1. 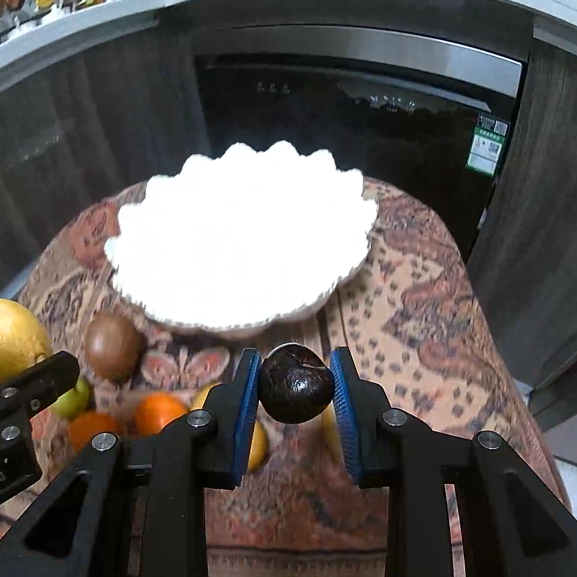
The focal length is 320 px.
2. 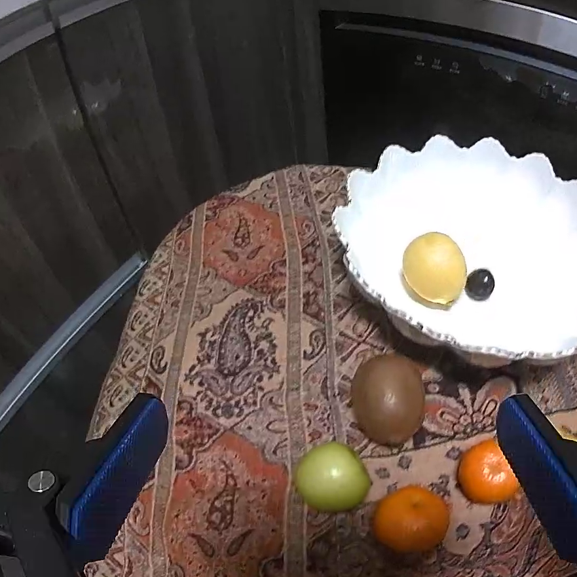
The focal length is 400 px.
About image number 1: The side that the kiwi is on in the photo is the left.
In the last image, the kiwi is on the right.
